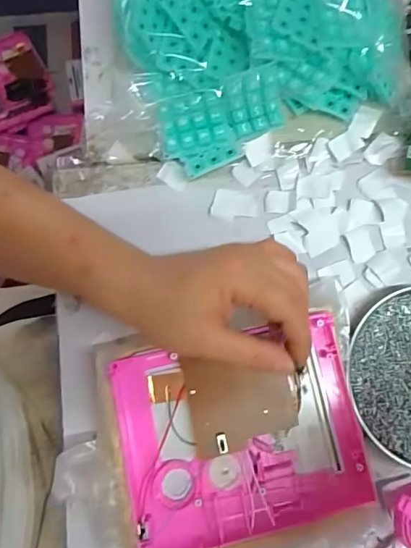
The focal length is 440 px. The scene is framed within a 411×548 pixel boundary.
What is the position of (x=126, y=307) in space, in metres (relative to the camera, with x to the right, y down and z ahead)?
(-0.048, 0.020, 0.286)

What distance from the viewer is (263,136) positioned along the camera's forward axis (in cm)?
36.9

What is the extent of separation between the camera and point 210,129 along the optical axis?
14.12 inches

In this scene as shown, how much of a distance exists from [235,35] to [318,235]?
0.622ft

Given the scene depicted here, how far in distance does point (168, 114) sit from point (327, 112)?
0.137 metres

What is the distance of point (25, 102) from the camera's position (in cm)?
110.9

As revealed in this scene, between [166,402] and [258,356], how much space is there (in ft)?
0.306

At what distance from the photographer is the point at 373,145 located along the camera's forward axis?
369 millimetres

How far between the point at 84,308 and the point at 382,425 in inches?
10.02

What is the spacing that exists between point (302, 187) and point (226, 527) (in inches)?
10.40

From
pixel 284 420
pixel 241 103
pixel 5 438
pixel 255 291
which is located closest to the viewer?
pixel 255 291

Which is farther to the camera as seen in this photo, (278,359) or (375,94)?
(375,94)

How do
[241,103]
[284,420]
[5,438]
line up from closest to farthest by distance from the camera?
[284,420], [241,103], [5,438]

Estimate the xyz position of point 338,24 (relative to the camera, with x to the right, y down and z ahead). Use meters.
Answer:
(0.107, -0.200, 0.327)

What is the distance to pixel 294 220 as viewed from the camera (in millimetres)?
369

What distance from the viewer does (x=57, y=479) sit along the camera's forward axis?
316mm

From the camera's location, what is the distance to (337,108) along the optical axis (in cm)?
36.6

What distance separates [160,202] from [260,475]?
0.231m

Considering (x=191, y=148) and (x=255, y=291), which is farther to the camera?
(x=191, y=148)

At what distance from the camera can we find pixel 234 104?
354 millimetres

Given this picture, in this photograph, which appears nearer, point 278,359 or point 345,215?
point 278,359

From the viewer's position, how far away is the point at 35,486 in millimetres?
409

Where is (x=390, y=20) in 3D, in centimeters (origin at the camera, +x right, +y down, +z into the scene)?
(16.2, -22.1, 35.0)
